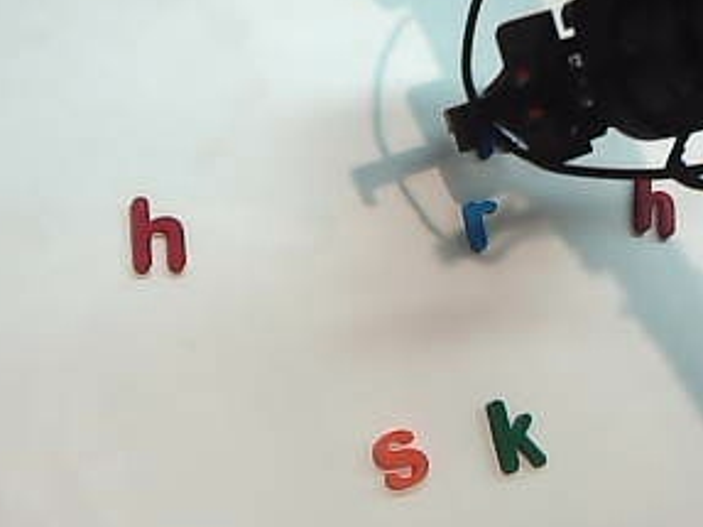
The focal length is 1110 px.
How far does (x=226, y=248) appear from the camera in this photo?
47.7 cm

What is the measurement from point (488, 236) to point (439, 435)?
97 mm

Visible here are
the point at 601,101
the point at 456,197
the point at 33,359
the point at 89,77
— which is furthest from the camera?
the point at 456,197

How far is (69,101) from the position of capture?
0.478 m

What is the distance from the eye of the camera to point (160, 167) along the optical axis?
0.480m

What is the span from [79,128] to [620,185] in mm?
259

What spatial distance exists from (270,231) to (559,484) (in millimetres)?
168

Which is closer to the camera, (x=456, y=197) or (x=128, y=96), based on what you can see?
(x=128, y=96)

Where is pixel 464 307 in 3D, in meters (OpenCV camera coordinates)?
(0.051, 0.020, 0.501)

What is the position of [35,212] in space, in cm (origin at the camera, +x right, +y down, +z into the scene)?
(-12.6, -2.1, 45.9)

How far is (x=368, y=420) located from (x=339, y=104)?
147mm

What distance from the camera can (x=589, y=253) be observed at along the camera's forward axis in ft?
1.736

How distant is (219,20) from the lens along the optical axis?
1.675 feet

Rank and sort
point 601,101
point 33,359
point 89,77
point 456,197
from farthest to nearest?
1. point 456,197
2. point 89,77
3. point 33,359
4. point 601,101

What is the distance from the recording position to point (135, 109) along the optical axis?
0.485m

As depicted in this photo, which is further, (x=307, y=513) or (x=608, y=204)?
(x=608, y=204)

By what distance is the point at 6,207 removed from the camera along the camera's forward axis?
1.497 ft

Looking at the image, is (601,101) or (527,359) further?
(527,359)

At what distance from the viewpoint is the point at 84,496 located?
431mm

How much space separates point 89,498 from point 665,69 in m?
0.263

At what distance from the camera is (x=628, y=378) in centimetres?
51.4

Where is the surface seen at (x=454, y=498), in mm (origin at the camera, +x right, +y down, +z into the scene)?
(43, 99, 471)

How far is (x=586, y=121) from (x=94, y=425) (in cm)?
22.1
